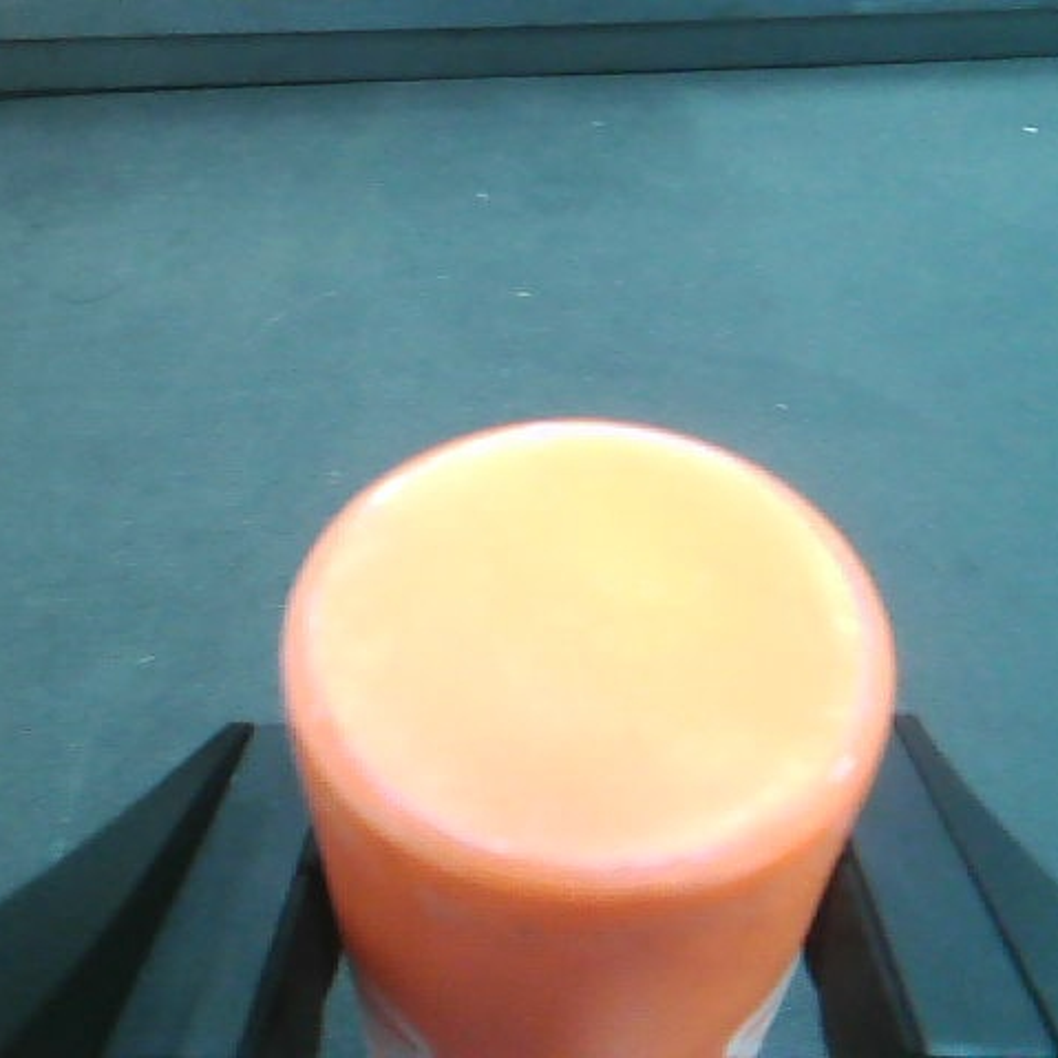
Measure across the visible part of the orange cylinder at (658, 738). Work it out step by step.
True size ≈ 4.3 cm
Opposite edges: (294, 738), (889, 738)
Size in the image = 889 − 294 = 595 px
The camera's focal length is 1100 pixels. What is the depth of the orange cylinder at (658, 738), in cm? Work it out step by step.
Distance from the camera = focal length × true size / size in the image = 1100 × 4.3 / 595 = 7.9 cm
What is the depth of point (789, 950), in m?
0.088
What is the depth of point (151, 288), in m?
0.679
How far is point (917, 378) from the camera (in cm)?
60.7
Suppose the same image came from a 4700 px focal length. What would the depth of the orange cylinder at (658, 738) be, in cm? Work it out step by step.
Distance from the camera = focal length × true size / size in the image = 4700 × 4.3 / 595 = 34.0 cm
